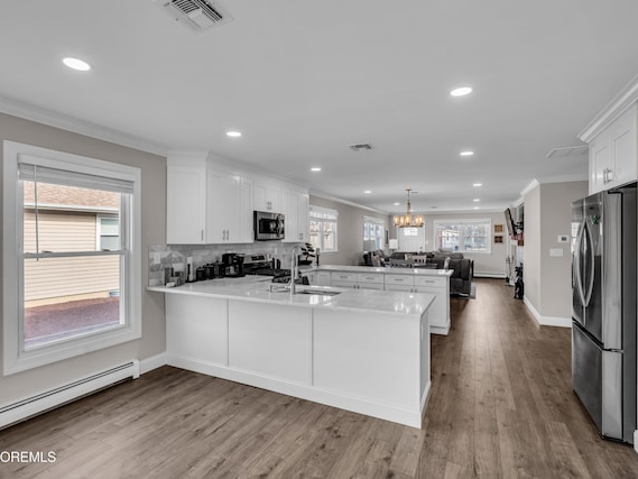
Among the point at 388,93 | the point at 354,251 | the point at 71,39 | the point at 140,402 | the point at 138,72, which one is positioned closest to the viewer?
the point at 71,39

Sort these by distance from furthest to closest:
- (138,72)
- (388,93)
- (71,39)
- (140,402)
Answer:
1. (140,402)
2. (388,93)
3. (138,72)
4. (71,39)

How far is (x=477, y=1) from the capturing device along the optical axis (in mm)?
1541

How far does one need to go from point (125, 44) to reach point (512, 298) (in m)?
8.88

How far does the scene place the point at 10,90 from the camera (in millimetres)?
2339

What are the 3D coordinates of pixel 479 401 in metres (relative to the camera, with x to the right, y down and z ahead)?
(1.39, 1.41, 3.13)

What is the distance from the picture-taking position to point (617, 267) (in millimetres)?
2498

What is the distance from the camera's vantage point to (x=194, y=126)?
3157 mm

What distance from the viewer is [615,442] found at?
8.32ft

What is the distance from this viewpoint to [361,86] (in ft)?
7.84

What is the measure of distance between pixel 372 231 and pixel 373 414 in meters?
9.50

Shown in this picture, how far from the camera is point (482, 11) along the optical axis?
1.61 metres

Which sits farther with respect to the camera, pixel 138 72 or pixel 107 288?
pixel 107 288

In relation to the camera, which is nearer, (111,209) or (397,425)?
(397,425)

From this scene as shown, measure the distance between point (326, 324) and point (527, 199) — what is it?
602 cm

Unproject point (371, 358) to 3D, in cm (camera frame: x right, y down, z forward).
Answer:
(42, 96, 287)

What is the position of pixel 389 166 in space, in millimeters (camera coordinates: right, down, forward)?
(980, -1018, 4974)

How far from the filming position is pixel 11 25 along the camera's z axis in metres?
1.62

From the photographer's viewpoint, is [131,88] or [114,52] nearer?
[114,52]

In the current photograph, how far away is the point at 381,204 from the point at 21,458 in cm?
958

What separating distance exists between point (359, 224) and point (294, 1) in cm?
914

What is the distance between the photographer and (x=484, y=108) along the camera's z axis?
2.79 meters

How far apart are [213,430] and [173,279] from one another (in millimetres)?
1810
